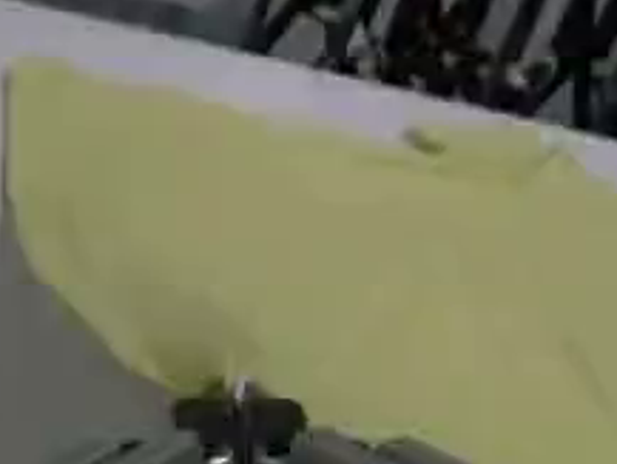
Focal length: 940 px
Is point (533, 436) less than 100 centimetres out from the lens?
Yes.
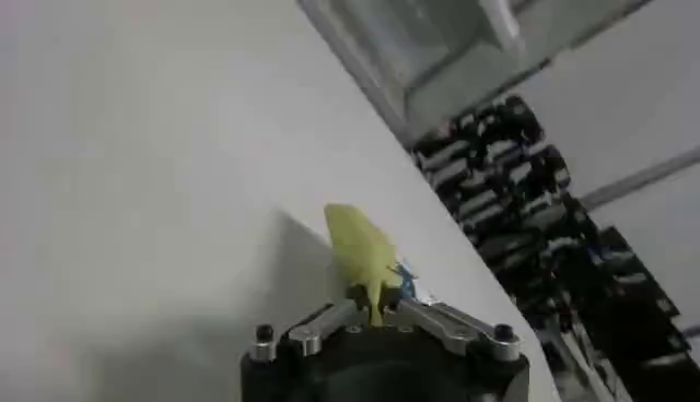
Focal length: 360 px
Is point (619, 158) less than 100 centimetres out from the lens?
No.
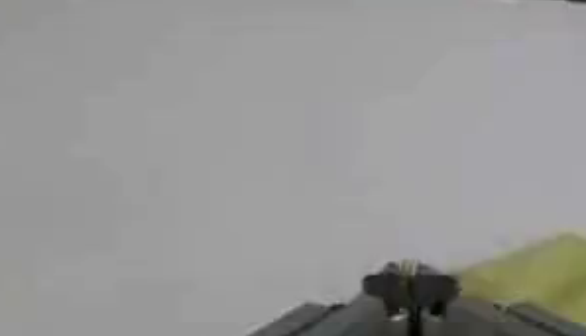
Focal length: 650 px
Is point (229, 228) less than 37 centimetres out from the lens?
Yes.
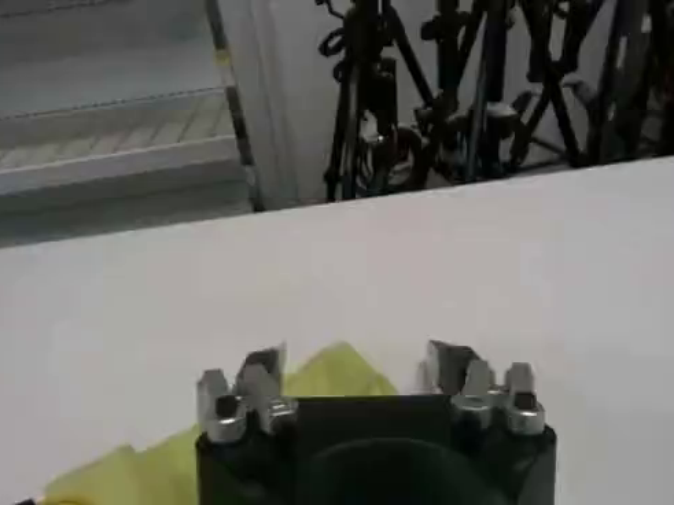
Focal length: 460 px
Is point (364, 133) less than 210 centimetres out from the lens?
Yes.
